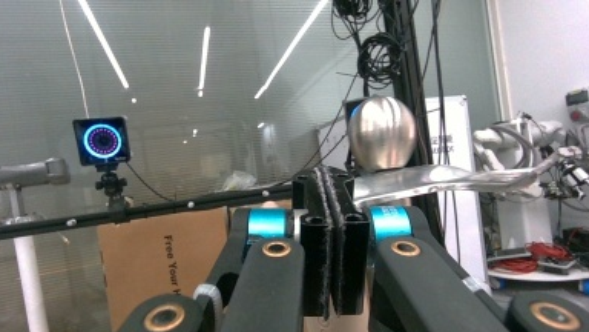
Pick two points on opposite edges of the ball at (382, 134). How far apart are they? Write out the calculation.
True size ≈ 3.1 cm
Edge pixels: (349, 135), (416, 133)
Size in the image = √((416 − 349)² + (135 − 133)²) = 67 px
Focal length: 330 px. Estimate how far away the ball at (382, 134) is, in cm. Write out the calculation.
Depth = focal length × true size ÷ size in the image = 330 × 3.1 ÷ 67 = 15.3 cm
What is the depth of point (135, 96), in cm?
258.2
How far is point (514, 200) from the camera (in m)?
2.481
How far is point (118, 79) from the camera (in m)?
2.551
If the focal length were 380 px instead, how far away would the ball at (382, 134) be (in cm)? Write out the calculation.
Depth = focal length × true size ÷ size in the image = 380 × 3.1 ÷ 67 = 17.6 cm
